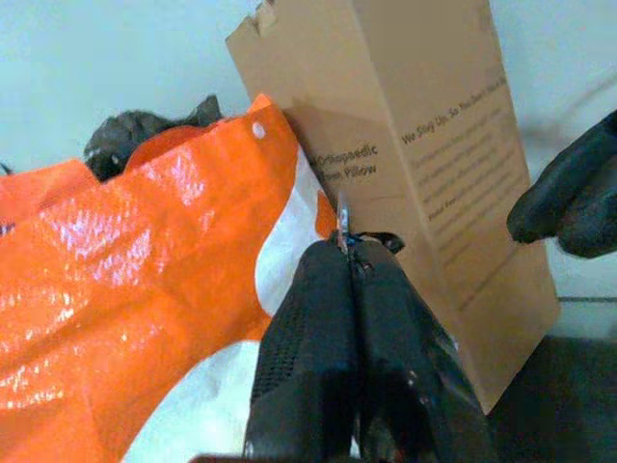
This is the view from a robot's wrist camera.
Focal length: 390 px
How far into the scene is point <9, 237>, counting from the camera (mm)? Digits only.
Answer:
191
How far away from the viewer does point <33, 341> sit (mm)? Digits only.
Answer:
191
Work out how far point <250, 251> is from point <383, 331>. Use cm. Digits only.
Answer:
20.0
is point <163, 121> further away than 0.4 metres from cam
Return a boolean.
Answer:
true
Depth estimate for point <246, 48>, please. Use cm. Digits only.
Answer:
36.7
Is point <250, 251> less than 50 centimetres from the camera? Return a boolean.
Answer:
true
